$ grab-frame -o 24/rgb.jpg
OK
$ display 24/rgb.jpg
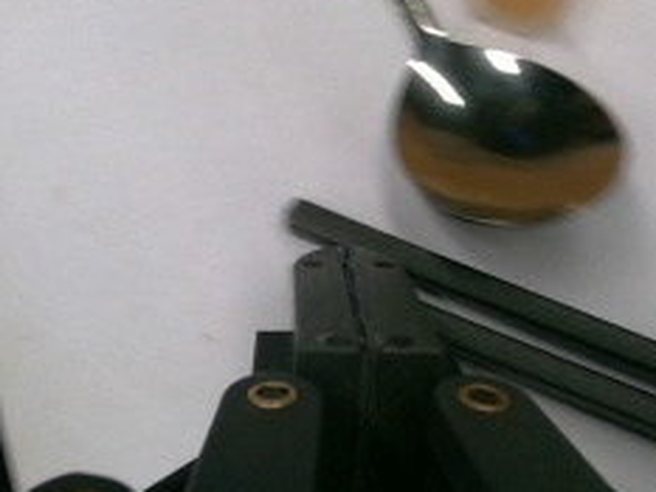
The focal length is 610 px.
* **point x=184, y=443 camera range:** 106 mm
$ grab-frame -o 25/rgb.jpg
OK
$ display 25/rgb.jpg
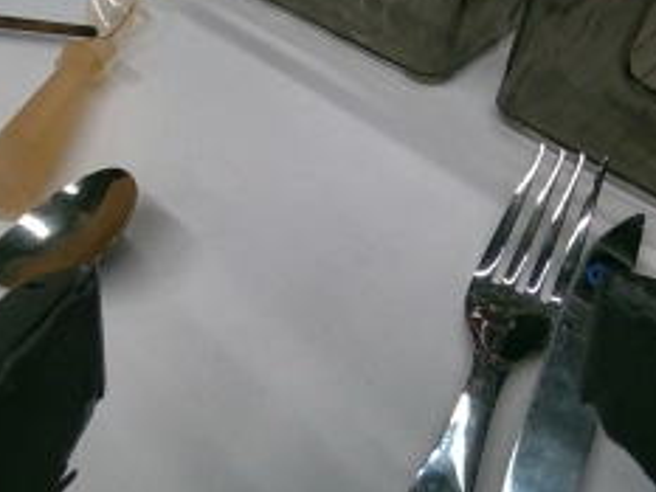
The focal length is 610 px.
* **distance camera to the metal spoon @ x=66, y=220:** 156 mm
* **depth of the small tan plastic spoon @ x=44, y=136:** 187 mm
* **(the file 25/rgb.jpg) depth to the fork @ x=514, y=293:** 163 mm
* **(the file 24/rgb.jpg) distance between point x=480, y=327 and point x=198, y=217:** 57 mm
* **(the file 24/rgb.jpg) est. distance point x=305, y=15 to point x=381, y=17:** 17 mm
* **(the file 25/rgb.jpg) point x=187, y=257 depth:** 171 mm
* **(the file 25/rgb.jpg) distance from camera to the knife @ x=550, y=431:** 137 mm
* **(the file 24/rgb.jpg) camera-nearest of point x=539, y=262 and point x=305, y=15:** point x=539, y=262
